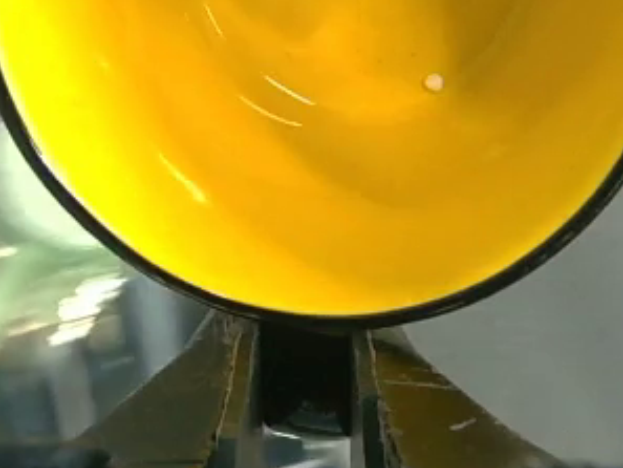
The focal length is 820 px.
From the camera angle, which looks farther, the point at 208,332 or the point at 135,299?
the point at 135,299

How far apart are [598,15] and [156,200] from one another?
2.60 inches

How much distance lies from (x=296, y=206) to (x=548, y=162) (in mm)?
39

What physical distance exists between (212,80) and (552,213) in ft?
0.203

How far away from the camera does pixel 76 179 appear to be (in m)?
0.108

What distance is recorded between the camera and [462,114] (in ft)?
0.437

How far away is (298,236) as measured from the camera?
12.2 cm

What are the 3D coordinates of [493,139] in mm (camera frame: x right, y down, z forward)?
(28, -14, 124)

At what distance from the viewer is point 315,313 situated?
10.8cm

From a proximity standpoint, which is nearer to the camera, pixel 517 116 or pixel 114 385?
pixel 517 116

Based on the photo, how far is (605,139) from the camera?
10.2 cm

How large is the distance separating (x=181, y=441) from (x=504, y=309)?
1.625 feet

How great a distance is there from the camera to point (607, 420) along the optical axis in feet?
1.834

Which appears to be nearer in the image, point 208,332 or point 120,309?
point 208,332

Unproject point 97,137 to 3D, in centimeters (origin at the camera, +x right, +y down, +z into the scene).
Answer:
(-3.0, -1.4, 11.5)

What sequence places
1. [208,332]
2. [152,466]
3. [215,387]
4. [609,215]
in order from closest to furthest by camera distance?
[152,466]
[215,387]
[208,332]
[609,215]

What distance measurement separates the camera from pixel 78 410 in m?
0.396

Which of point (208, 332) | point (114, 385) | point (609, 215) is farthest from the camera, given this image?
point (609, 215)

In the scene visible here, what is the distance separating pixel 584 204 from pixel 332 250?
0.036m

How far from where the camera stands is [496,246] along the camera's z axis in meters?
0.107

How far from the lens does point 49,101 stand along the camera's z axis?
4.28 inches

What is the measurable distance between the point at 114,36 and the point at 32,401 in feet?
0.997

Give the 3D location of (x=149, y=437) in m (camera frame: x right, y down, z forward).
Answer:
(-0.016, 0.020, 0.081)
